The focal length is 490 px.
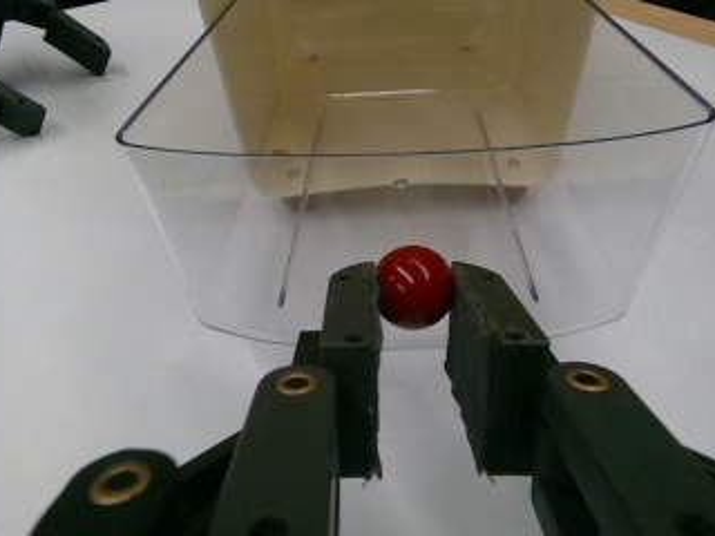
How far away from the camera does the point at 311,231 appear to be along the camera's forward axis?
0.418 ft

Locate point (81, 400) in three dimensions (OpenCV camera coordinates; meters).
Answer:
(-0.090, 0.044, 0.161)

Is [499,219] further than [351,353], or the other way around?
[499,219]

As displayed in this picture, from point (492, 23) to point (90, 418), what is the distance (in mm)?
281

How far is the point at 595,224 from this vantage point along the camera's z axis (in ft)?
0.416

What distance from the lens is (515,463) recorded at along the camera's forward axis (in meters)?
0.078

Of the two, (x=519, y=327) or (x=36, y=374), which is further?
(x=36, y=374)

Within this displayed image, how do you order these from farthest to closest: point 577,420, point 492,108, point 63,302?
point 492,108, point 63,302, point 577,420

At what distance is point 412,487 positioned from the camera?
13.4cm

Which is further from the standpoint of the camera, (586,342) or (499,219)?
(586,342)

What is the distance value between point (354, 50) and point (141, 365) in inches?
8.68

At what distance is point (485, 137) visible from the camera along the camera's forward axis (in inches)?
10.26

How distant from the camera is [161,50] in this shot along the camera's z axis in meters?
0.368

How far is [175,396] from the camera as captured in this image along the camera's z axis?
6.30 inches

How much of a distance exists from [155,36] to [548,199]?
37.8 cm

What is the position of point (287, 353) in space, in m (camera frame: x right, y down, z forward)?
(-0.024, 0.030, 0.169)

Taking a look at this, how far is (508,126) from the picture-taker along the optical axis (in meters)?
0.267

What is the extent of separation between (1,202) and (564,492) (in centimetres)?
27.8

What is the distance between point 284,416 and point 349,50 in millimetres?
278

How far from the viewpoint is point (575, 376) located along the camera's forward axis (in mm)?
69

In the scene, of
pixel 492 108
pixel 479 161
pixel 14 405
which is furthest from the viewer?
pixel 492 108

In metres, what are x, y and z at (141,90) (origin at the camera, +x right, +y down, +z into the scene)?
(-0.142, -0.117, 0.322)
